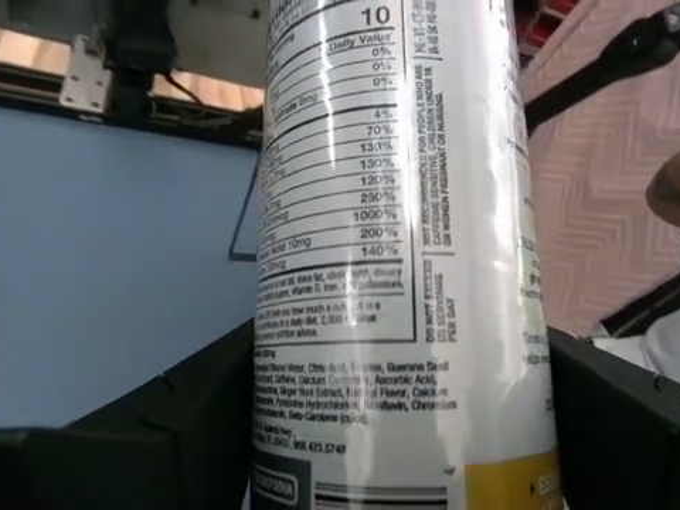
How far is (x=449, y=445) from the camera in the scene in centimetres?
6.5

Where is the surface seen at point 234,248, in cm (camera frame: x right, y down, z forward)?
(-15.4, -0.9, 67.3)

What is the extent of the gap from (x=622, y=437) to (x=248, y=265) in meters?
0.626

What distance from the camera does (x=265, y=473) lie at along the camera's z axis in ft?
0.250

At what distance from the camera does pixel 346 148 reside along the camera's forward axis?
3.03 inches

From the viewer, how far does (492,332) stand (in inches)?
2.77

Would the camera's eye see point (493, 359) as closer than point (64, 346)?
Yes

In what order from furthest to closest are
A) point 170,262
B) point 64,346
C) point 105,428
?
point 170,262 > point 64,346 > point 105,428

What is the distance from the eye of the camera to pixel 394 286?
70 millimetres

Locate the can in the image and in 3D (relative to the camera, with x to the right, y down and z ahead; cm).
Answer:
(398, 255), at (0.9, 0.0, 7.1)

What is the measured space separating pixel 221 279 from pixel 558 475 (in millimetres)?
585

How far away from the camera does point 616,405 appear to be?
0.068m

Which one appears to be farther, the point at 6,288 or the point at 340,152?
the point at 6,288

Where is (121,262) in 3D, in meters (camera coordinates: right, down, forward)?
(-0.273, 0.010, 0.578)

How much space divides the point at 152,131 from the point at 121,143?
0.051 metres

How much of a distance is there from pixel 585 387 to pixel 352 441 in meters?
0.041

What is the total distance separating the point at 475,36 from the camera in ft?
0.269

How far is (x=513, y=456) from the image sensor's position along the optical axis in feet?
0.221
